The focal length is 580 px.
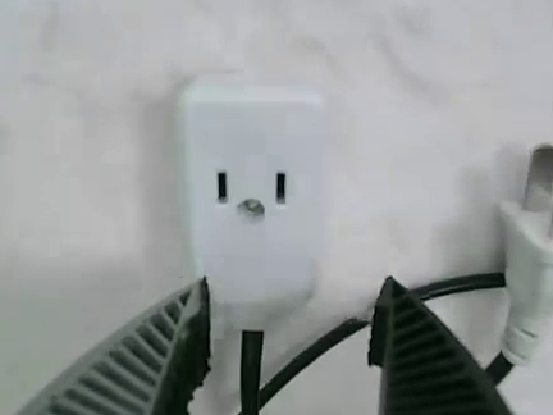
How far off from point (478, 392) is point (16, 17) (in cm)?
11.5

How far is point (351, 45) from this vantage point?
0.419 ft

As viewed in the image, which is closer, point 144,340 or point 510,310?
point 144,340

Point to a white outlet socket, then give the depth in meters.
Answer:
[251,196], 0.139 meters

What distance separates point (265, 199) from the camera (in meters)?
0.139

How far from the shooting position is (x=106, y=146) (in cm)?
13.4

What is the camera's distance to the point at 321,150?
0.444 feet

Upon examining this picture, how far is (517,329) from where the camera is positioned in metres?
0.155

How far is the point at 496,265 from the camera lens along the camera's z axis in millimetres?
155

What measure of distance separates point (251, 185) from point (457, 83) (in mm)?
51

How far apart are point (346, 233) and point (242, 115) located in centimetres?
4.0

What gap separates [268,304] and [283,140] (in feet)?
0.148

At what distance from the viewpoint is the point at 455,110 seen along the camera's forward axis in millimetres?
136

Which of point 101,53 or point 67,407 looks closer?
point 67,407

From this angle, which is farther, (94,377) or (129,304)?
(129,304)

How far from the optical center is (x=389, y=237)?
14.8cm

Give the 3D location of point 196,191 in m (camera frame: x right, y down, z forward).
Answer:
(-0.019, -0.004, 0.137)

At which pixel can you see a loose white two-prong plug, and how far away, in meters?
(538, 242), 0.146 meters

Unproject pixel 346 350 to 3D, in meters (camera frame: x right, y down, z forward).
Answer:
(0.019, 0.039, 0.162)
